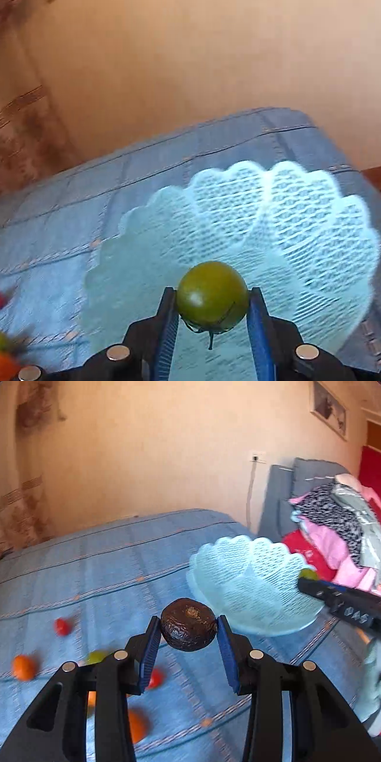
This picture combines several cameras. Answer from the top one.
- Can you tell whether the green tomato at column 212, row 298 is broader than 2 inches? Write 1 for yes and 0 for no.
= 0
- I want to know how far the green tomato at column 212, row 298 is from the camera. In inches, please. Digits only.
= 4.3
